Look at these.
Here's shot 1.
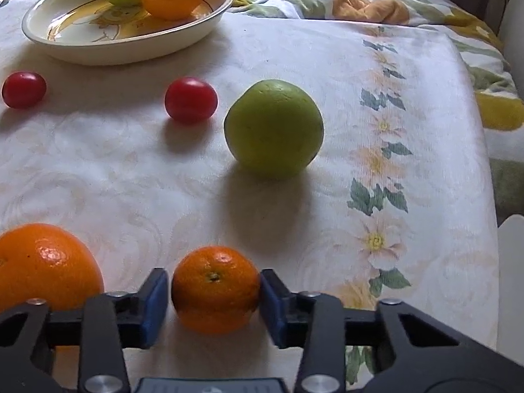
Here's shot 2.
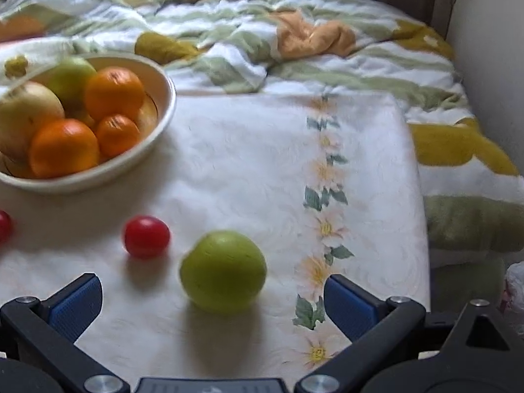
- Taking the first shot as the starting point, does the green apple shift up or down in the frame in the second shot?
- down
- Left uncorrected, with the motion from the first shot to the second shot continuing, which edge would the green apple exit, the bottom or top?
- bottom
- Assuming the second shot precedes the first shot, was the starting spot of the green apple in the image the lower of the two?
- yes
